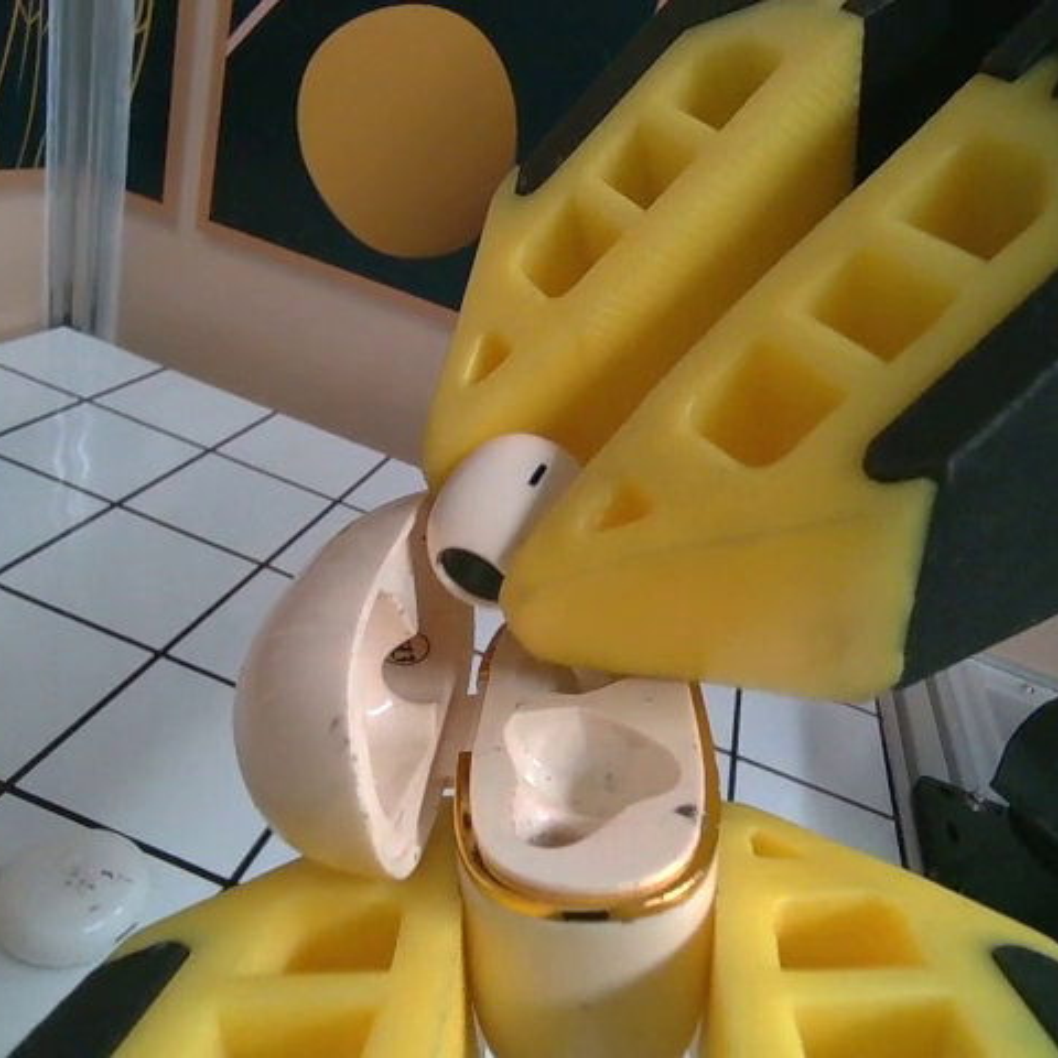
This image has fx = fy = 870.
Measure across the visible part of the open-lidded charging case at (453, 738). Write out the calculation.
True size ~ 3.8 cm
Edge pixels: (274, 611), (670, 892)
Size in the image = sqrt((670 - 274)**2 + (892 - 611)**2) = 486 px
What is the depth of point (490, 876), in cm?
6.6
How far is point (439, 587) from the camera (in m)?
0.092
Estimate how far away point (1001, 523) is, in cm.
7.3
